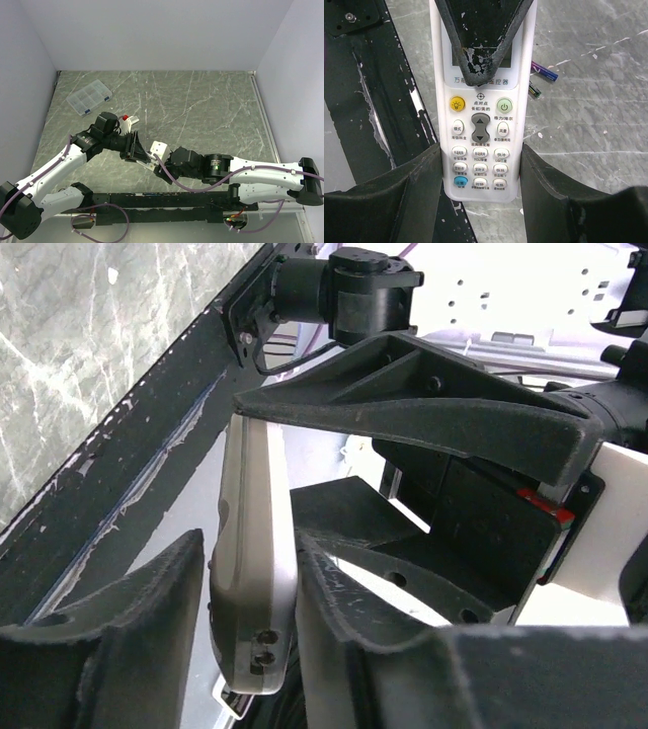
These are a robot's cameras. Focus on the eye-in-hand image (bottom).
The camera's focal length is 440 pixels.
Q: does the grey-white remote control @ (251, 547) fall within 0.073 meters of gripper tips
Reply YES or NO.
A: YES
